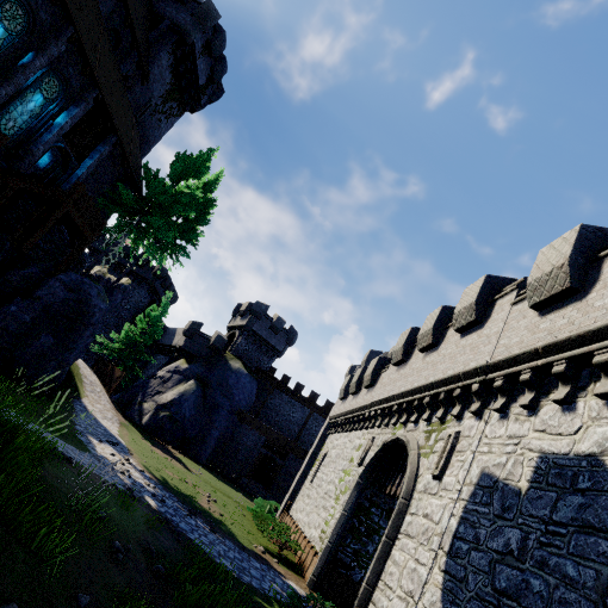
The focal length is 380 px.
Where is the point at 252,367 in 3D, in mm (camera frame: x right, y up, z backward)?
(-6001, -7341, -42486)

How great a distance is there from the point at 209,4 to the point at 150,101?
816cm

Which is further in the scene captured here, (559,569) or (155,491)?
(155,491)

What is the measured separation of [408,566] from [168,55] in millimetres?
32690

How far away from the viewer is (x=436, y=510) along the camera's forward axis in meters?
10.0

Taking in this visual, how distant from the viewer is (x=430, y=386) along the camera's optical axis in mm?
14001

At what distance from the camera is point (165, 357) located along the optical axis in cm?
4343

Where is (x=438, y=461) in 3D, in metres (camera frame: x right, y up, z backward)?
(3.83, -4.60, -11.17)

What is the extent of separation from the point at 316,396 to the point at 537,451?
1522 inches

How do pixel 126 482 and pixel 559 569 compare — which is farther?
pixel 126 482

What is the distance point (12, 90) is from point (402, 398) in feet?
66.7

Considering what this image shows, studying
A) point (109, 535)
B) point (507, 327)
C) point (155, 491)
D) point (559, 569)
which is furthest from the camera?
point (155, 491)

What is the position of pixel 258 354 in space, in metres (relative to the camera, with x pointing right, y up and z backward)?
(-5.38, -5.92, -43.02)

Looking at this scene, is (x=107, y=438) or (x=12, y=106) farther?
(x=107, y=438)

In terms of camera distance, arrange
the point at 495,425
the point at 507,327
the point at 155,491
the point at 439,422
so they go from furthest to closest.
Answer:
the point at 155,491, the point at 439,422, the point at 507,327, the point at 495,425

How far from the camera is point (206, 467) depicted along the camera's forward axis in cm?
3073

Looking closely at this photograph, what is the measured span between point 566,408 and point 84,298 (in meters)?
20.1

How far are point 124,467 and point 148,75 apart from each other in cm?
2541

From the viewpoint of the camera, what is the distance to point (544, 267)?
1012 cm

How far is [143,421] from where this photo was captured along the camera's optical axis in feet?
102

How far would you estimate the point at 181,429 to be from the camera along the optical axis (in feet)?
104

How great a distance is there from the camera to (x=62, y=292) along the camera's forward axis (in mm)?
18181

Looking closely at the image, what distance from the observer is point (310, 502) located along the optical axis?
22.4 metres
